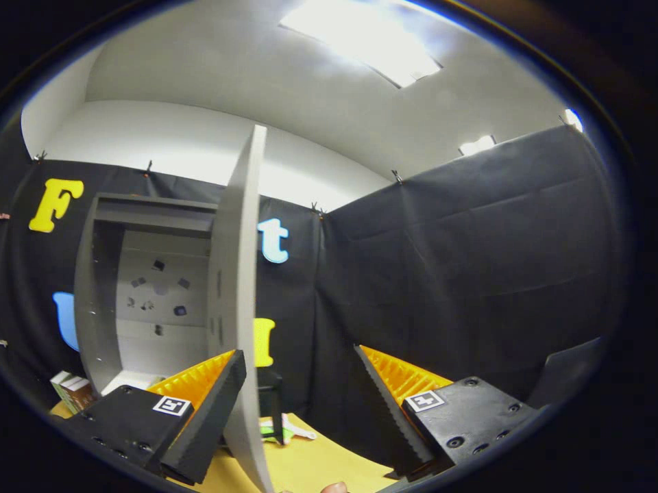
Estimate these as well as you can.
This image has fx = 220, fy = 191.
<question>Distance, the spot at pixel [430, 194] to the grey cabinet at [142, 301]?</question>
<answer>48.0 inches</answer>
<question>What's the depth of the grey cabinet at [142, 301] in this frame?</question>
<answer>21.8 inches</answer>
<question>Looking at this photo, what's the depth of the spot at pixel [336, 109]?</question>
<answer>59.5 inches</answer>
<question>Estimate depth: the spot at pixel [325, 422].</question>
<answer>32.7 inches</answer>
<question>How far is the spot at pixel [477, 171] from me, looking through this camera?</question>
<answer>28.4 inches</answer>
<question>Which is further off, the spot at pixel [393, 345] or the spot at pixel [242, 99]?</question>
<answer>the spot at pixel [242, 99]</answer>
